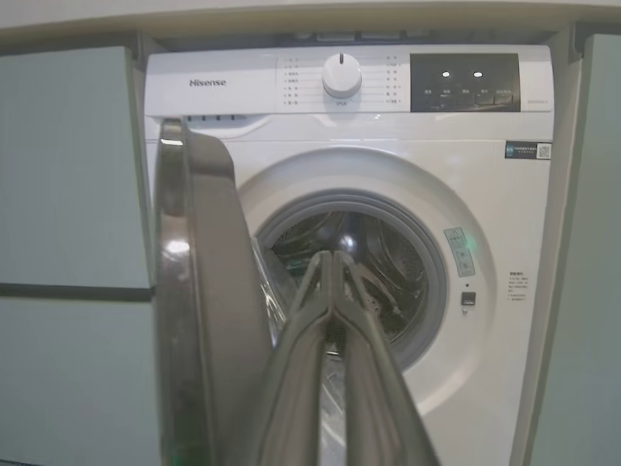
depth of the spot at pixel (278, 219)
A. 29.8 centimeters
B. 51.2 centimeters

B.

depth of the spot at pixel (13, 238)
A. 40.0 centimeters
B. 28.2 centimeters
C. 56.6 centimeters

C.

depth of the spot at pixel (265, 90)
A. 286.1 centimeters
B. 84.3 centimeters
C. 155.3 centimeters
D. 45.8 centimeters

D.

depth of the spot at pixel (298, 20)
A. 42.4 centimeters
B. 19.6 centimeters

A.

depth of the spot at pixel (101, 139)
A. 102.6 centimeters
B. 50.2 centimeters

B.

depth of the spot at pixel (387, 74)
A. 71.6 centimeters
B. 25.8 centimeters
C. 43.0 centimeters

C.

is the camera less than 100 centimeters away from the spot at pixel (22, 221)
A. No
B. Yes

B.

